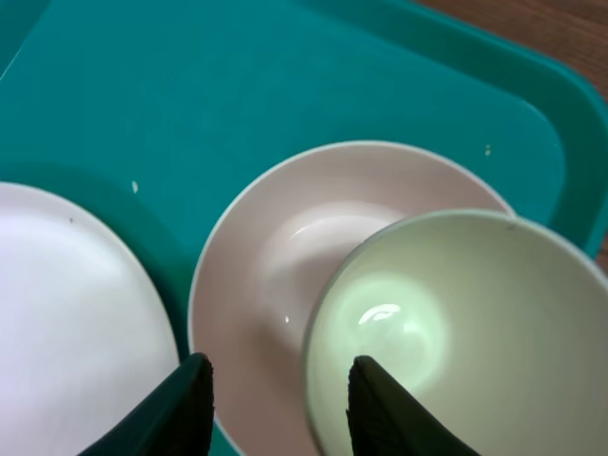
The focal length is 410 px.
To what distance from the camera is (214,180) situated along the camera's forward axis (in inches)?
7.62

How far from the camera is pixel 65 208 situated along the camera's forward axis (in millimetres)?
176

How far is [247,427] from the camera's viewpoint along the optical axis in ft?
0.49

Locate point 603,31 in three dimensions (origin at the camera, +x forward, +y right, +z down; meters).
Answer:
(0.210, 0.148, -0.097)

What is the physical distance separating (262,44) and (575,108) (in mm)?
147

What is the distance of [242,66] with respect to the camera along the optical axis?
204 millimetres

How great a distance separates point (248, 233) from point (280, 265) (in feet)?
0.08

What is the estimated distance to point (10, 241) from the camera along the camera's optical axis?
18.0 centimetres

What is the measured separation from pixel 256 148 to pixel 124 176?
65 mm

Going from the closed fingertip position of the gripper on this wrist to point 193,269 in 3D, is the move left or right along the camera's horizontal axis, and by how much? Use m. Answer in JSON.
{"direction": "left", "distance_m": 0.045}

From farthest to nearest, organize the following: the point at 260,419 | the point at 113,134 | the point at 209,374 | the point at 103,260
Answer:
the point at 113,134
the point at 103,260
the point at 260,419
the point at 209,374

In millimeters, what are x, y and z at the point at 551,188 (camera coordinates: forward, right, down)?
(189, 110, -18)

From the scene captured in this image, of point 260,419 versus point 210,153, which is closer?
point 260,419

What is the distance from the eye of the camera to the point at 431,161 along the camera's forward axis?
0.15 meters

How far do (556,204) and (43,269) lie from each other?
0.23 metres

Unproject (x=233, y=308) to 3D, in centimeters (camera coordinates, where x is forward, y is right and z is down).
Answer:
(16.6, -2.9, 3.3)

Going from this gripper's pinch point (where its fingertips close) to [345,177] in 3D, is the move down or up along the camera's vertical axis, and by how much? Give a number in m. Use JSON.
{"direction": "up", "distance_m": 0.054}

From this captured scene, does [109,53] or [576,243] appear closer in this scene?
[576,243]

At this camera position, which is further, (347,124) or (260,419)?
(347,124)

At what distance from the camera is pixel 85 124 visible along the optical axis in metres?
0.20

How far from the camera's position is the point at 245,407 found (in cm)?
15.4

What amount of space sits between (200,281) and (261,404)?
55mm

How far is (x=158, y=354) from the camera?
17.0cm

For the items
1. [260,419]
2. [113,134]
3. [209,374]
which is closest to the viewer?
[209,374]

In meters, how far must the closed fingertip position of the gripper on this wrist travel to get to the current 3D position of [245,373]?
0.07

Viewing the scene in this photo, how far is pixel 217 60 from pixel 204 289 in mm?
120

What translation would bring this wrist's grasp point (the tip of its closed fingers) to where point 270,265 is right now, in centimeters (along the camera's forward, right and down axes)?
(8.1, -0.8, -1.9)
